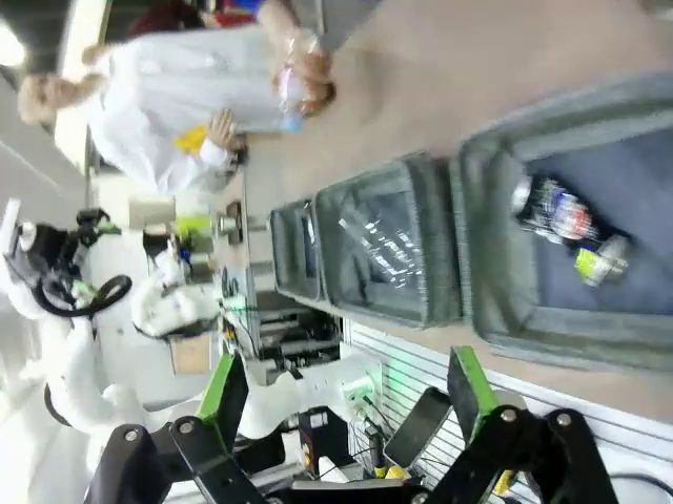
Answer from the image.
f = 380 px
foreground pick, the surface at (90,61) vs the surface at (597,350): the surface at (597,350)
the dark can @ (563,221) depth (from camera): 30 centimeters
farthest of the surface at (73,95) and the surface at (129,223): the surface at (129,223)
